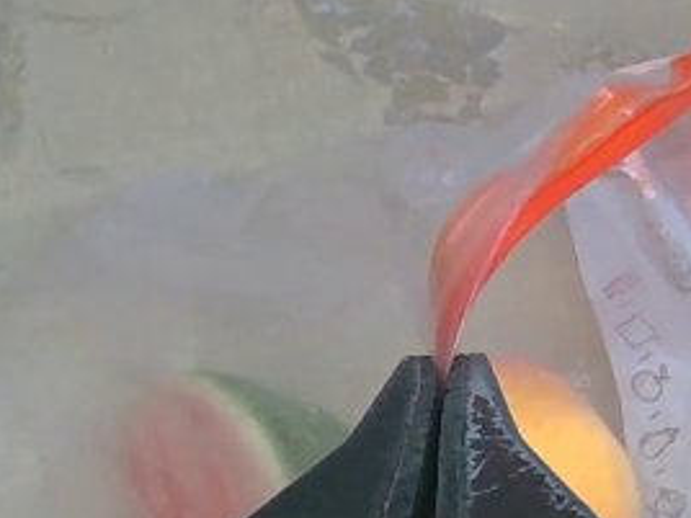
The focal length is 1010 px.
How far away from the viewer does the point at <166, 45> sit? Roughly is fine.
about 0.46 m
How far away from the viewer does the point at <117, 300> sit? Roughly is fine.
about 0.40 m
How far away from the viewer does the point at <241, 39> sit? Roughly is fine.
about 0.47 m
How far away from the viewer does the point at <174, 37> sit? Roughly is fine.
about 0.47 m
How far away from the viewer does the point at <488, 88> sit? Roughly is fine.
about 0.48 m
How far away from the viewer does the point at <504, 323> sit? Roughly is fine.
about 0.41 m
